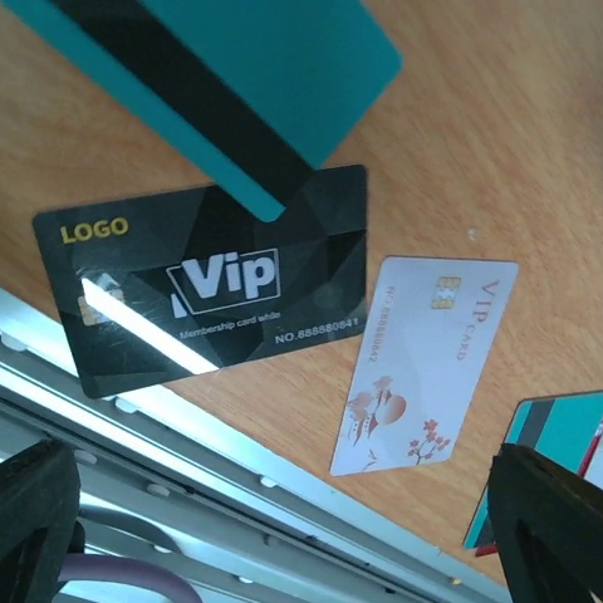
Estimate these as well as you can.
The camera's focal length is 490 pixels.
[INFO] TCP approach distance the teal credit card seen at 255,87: 2.1 inches.
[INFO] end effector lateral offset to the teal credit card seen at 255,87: 0.3 inches to the left.
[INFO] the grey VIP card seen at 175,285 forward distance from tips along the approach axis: 1.8 inches.
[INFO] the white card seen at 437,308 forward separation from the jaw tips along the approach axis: 2.9 inches.
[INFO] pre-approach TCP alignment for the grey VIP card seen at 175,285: 1.1 inches to the left / 0.7 inches up.
